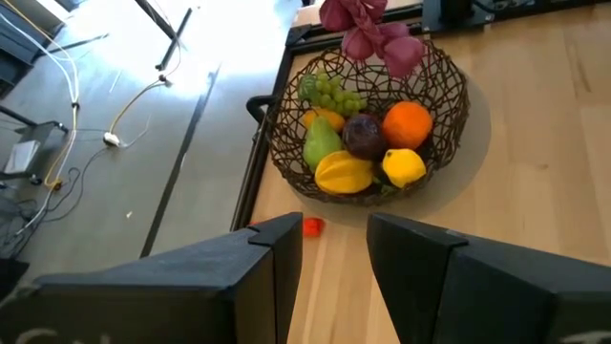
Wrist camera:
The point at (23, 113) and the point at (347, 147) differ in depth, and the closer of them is the point at (347, 147).
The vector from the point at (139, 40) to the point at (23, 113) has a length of 1.5 meters.
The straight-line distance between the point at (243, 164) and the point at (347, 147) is 1.4 meters.
